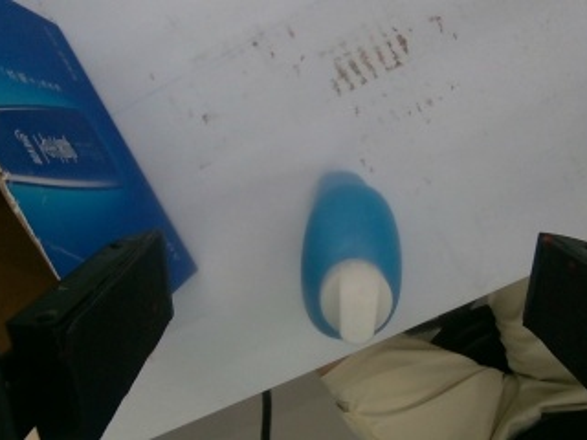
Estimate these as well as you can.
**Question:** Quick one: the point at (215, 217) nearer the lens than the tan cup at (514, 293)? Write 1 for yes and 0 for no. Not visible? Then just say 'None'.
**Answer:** None

**Question:** The point at (457, 37) is how far from the camera, in cm? A rough figure will do. Digits only.
**Answer:** 34

**Question:** Looking at this photo, what's the depth of the cardboard box at (55, 145), in cm? A rough figure will do. Digits only. Not visible? Then just say 'None'.
**Answer:** 26

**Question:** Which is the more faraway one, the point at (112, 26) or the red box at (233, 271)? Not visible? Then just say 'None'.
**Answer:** None

